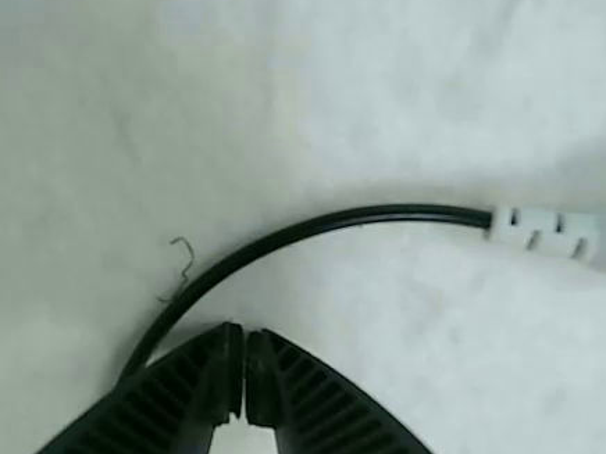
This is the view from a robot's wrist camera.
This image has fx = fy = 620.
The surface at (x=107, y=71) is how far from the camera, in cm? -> 11.1 centimetres
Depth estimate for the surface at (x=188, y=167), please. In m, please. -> 0.116 metres
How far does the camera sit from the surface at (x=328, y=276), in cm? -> 12.1 centimetres
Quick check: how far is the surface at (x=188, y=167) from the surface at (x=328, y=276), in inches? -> 1.3 inches
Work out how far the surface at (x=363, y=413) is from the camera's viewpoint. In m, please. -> 0.097 metres
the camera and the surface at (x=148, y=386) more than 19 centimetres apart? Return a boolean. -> false
